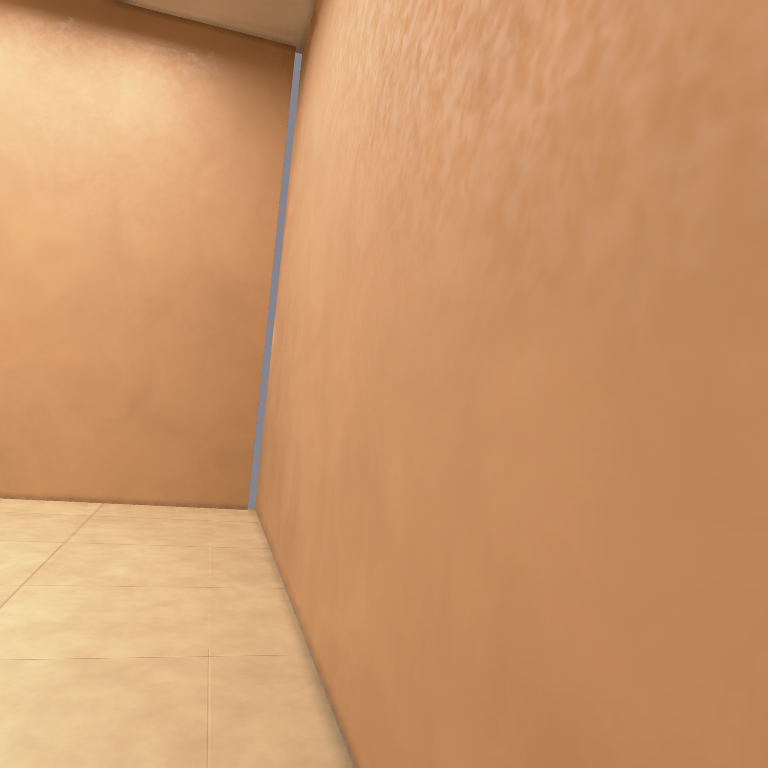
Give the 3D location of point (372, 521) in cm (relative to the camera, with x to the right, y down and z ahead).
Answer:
(-2.3, 27.8, 122.9)

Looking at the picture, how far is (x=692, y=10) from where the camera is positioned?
489mm

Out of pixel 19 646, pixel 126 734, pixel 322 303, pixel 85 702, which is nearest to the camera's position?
pixel 126 734

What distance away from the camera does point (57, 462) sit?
348.2 centimetres

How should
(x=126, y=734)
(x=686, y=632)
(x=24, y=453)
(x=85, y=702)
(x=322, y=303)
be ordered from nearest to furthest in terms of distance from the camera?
(x=686, y=632)
(x=126, y=734)
(x=85, y=702)
(x=322, y=303)
(x=24, y=453)

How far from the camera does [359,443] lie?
140.1 cm

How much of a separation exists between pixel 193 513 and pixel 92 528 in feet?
2.181

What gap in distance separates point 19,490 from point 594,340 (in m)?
3.694

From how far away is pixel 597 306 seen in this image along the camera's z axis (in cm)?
57.0

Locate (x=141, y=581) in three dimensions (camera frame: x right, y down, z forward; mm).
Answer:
(-869, 708, 2180)

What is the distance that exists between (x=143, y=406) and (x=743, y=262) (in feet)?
11.864

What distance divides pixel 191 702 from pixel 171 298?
2.745 metres

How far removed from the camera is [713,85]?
1.504 feet

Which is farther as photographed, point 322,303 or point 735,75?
point 322,303

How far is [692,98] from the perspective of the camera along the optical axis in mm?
478

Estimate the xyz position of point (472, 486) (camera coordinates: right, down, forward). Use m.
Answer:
(0.115, 0.134, 0.793)

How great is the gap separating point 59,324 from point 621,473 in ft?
11.986

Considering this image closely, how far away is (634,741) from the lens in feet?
1.531

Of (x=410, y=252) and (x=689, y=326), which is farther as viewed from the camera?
(x=410, y=252)

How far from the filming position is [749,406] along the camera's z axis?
15.68 inches

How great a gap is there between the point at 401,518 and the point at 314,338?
1.257m

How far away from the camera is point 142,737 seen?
3.964 feet

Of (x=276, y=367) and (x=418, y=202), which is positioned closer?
(x=418, y=202)
